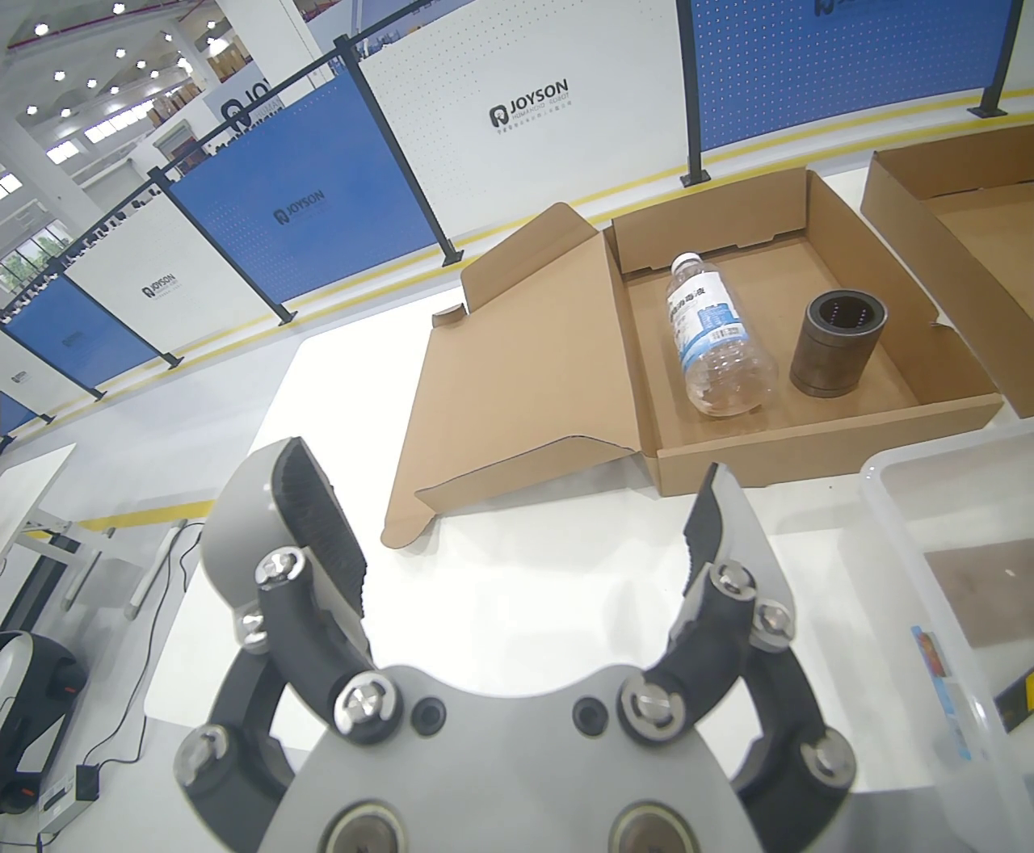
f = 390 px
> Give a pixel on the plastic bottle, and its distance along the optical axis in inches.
x=711, y=341, 11.8 in
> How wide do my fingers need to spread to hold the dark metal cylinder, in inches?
2.0
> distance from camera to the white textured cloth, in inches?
not in view
